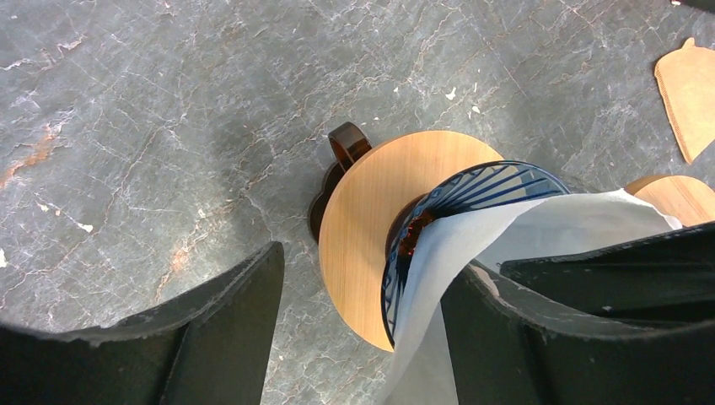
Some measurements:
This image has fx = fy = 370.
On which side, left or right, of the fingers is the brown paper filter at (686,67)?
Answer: right
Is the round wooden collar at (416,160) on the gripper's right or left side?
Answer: right
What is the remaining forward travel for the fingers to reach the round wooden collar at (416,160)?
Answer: 0.052 m
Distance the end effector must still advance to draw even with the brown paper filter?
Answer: 0.244 m
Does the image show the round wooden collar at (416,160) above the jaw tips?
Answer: yes
